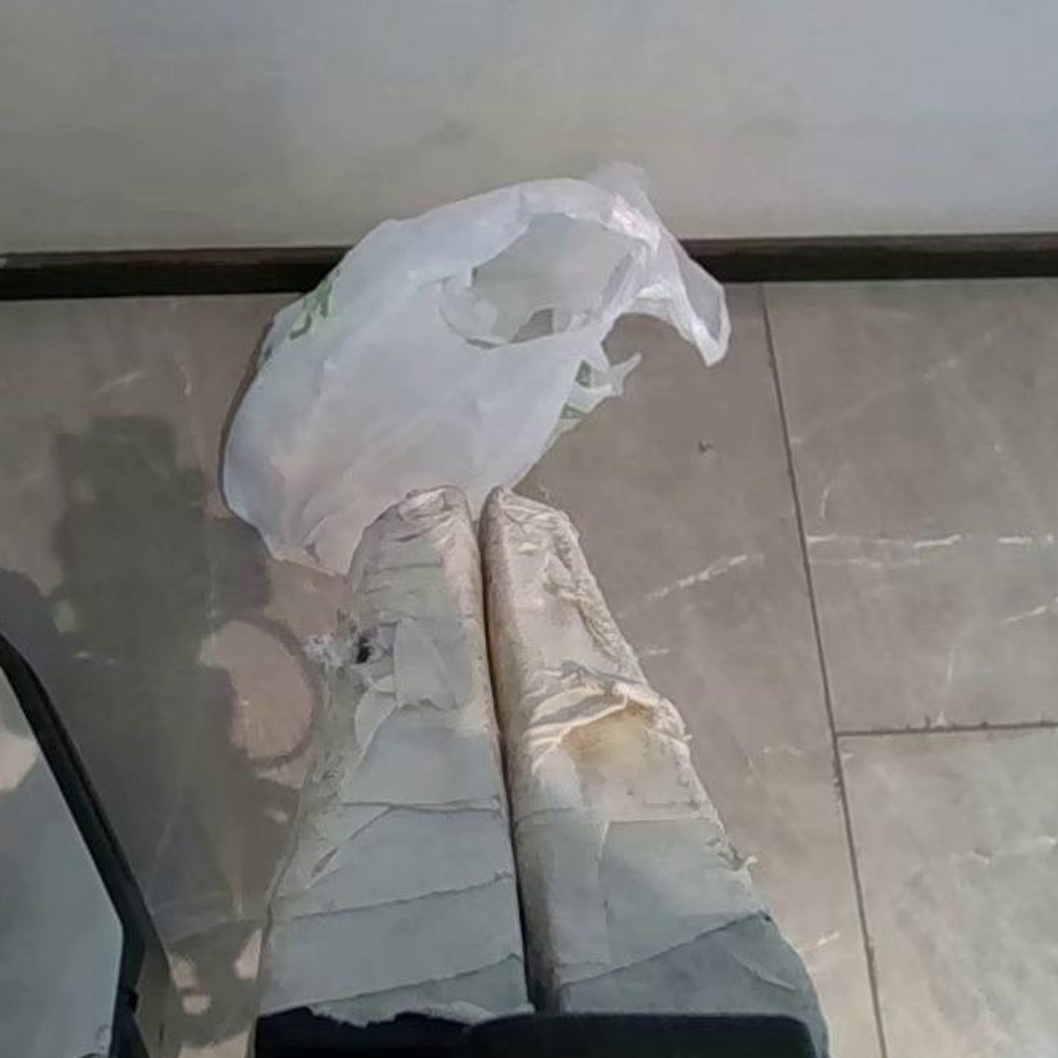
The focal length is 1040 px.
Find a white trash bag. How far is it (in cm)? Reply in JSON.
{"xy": [433, 364], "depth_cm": 55.1}
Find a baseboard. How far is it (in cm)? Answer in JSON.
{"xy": [939, 254], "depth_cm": 83.0}
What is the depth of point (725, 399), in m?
0.811
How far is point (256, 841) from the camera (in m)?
0.708
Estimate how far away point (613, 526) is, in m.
0.778
